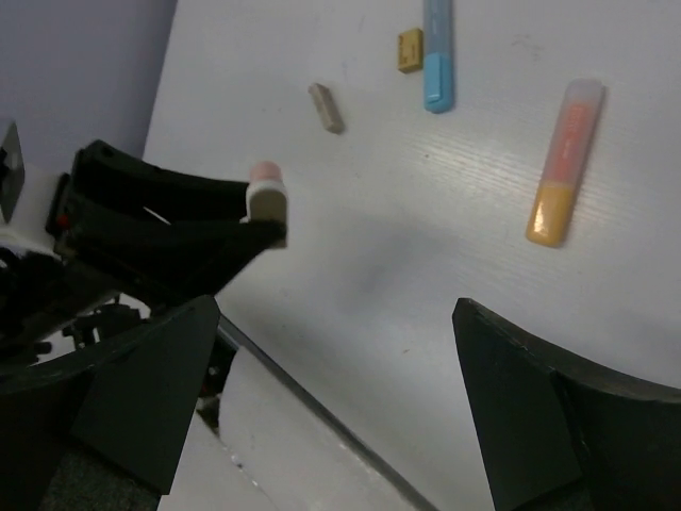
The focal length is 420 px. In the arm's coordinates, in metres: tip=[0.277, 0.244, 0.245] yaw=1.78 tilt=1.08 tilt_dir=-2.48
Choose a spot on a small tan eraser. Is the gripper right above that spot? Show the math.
Small tan eraser: at (322, 98)
Going straight down, the gripper lands at: (526, 288)
Gap right in the image: about -0.189 m
Gap up in the image: about 0.188 m
Image right, in the arm's axes = (cos(yaw), sin(yaw)) = (cos(1.78), sin(1.78)) = (-0.208, 0.978)
Image up, in the arm's axes = (-sin(yaw), cos(yaw)) = (-0.978, -0.208)
Move = gap right * image right + gap up * image up = -0.189 * (-0.208, 0.978) + 0.188 * (-0.978, -0.208) = (-0.145, -0.224) m
New position = tip + move = (0.277, 0.244) + (-0.145, -0.224) = (0.132, 0.020) m
Length of the move = sqrt((-0.145)^2 + (-0.224)^2) = 0.267 m
Lined up (within 0.02 m)? 0.267 >= 0.02, so no
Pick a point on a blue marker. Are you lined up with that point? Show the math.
Blue marker: at (438, 18)
Going straight down, the gripper lands at: (526, 288)
Gap right in the image: about -0.061 m
Gap up in the image: about 0.227 m
Image right, in the arm's axes = (cos(yaw), sin(yaw)) = (cos(1.78), sin(1.78)) = (-0.208, 0.978)
Image up, in the arm's axes = (-sin(yaw), cos(yaw)) = (-0.978, -0.208)
Move = gap right * image right + gap up * image up = -0.061 * (-0.208, 0.978) + 0.227 * (-0.978, -0.208) = (-0.209, -0.107) m
New position = tip + move = (0.277, 0.244) + (-0.209, -0.107) = (0.068, 0.137) m
Length of the move = sqrt((-0.209)^2 + (-0.107)^2) = 0.235 m
Lined up (within 0.02 m)? 0.235 >= 0.02, so no
